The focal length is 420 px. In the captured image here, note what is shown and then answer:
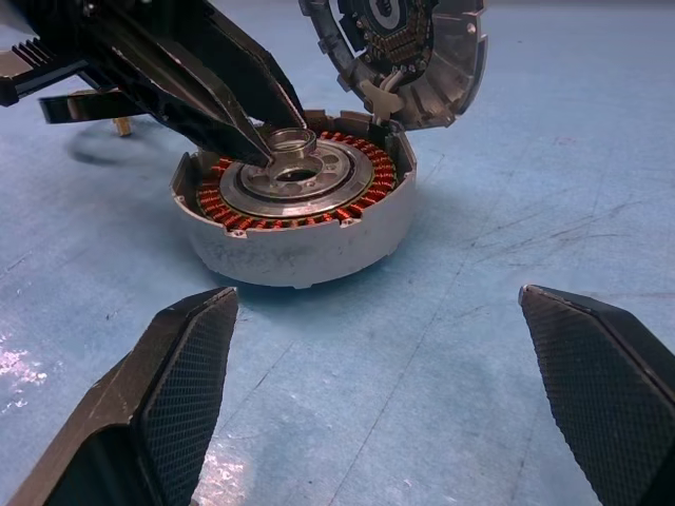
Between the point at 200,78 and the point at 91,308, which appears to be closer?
the point at 200,78

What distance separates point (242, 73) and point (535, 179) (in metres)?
0.15

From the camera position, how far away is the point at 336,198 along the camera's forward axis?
156 mm

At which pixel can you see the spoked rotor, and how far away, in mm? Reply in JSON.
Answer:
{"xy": [315, 182], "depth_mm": 163}

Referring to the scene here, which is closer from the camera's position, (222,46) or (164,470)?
(164,470)

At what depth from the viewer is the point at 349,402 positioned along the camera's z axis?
0.425 feet

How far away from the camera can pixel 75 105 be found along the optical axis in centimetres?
24.6

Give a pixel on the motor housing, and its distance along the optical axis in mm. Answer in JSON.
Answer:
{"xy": [307, 251], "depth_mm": 143}

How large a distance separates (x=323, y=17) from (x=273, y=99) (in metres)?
0.04

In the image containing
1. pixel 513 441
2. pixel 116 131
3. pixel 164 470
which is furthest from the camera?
pixel 116 131

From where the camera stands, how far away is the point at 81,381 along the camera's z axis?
0.466 feet

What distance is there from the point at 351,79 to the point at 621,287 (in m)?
0.13

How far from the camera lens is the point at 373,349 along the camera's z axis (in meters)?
0.14

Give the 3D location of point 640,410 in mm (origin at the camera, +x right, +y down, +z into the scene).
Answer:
(47, 24, 63)

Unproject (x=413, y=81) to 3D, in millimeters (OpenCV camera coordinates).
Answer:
(30, -63, 151)

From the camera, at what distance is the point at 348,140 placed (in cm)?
18.6

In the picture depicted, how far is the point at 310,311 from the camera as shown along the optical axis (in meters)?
0.16

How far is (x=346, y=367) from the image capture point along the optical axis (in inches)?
5.46

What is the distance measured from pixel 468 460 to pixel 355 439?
32 millimetres
